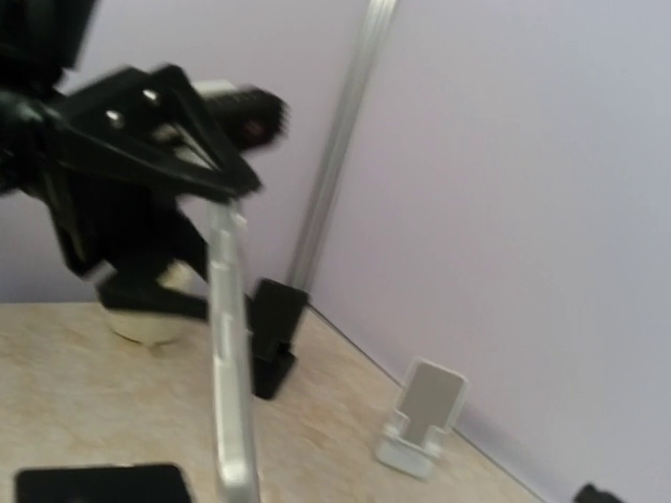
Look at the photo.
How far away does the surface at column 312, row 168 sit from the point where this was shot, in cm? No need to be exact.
That's 92 cm.
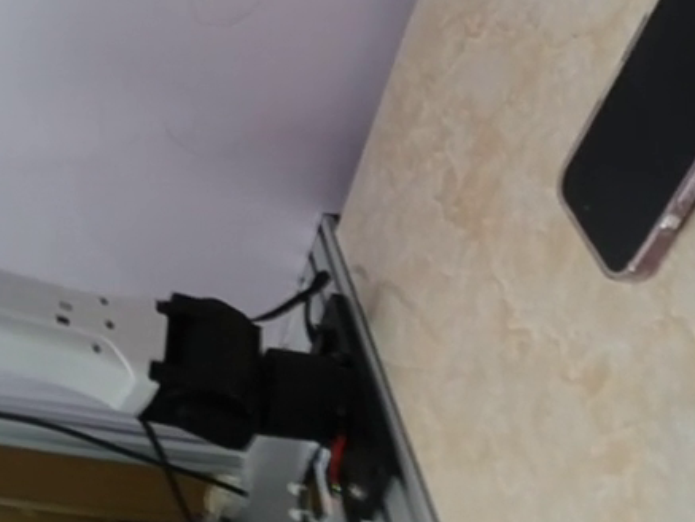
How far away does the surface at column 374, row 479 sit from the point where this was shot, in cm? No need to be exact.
That's 50 cm.
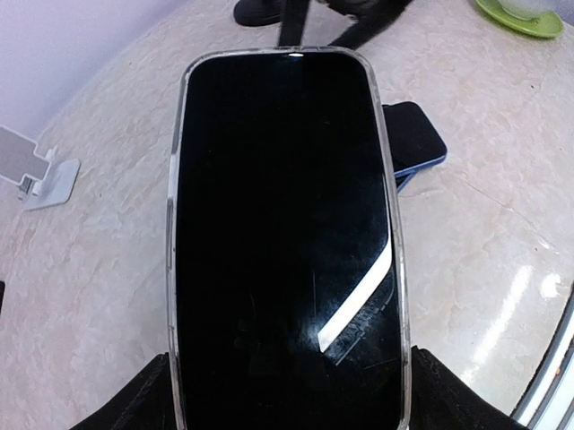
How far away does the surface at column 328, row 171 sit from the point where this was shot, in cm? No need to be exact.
That's 10 cm.
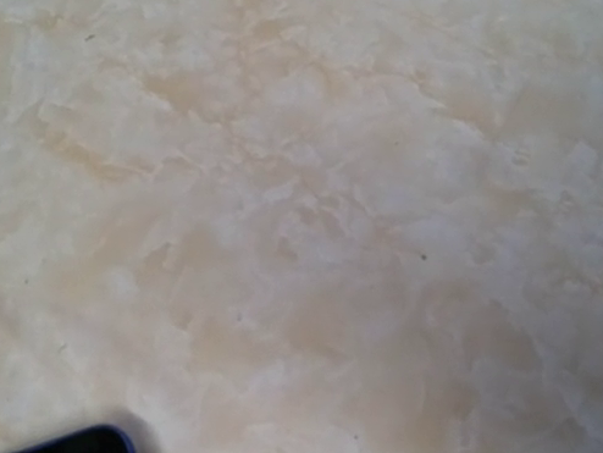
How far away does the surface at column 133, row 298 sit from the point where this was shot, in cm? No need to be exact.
That's 26 cm.
